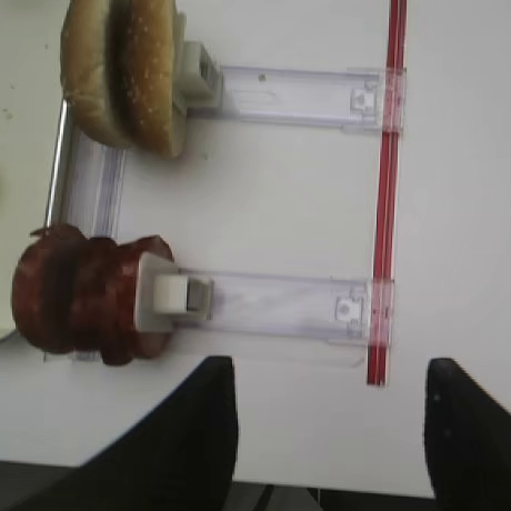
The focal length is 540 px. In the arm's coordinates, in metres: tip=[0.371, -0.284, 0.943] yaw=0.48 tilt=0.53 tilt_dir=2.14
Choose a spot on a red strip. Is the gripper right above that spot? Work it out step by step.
Red strip: at (379, 360)
Spot straight below the gripper: (346, 359)
Offset right in the image ≈ 0.019 m
Offset up in the image ≈ -0.001 m
Image right, in the arm's axes = (cos(yaw), sin(yaw)) = (cos(0.48), sin(0.48)) = (0.887, 0.462)
Image up, in the arm's axes = (-sin(yaw), cos(yaw)) = (-0.462, 0.887)
Move = offset right × image right + offset up × image up = 0.019 × (0.887, 0.462) + (-0.001) × (-0.462, 0.887) = (0.017, 0.008) m
Goal = tip + move = (0.371, -0.284) + (0.017, 0.008) = (0.388, -0.276) m
Length of the move = √(0.017² + 0.008²) = 0.019 m
Lined up (within 0.02 m)? 0.019 < 0.02, so yes
